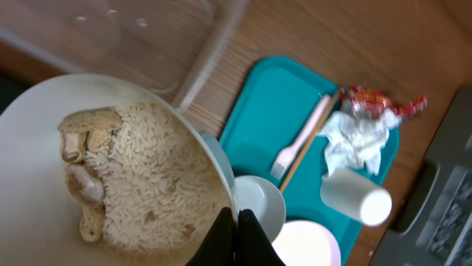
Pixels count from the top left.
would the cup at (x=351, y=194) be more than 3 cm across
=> yes
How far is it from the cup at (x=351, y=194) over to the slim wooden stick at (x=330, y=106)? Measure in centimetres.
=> ~13.7 cm
